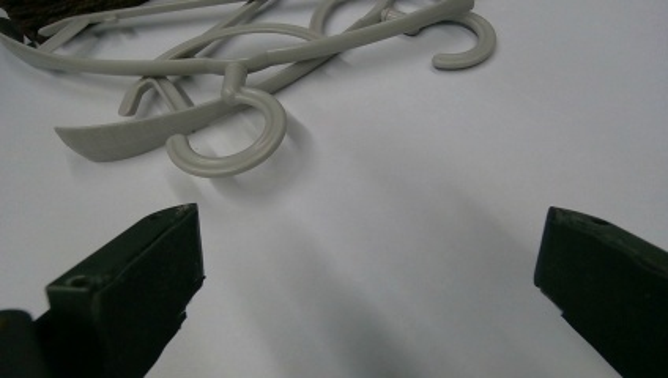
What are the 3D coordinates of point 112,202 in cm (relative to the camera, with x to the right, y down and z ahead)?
(-12.8, 0.8, 19.7)

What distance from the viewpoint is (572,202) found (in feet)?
0.550

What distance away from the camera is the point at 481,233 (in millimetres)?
164

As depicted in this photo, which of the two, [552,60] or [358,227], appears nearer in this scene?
[358,227]

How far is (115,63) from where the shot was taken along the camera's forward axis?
0.242 m

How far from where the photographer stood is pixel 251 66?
0.221 m

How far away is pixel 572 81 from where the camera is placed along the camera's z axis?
0.694 ft

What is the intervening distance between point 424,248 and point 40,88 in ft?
1.008

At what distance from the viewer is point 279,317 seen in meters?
0.152

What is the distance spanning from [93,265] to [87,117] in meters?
0.230

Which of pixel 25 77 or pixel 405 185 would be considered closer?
pixel 405 185

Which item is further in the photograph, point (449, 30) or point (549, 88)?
point (449, 30)

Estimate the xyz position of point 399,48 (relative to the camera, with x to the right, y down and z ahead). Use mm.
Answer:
(47, -101, 245)

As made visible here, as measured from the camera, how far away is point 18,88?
26.6 centimetres

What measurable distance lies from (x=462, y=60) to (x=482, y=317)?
0.532 feet

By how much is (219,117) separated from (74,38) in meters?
0.193

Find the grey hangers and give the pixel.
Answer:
[237, 134]

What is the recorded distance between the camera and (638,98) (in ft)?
0.652
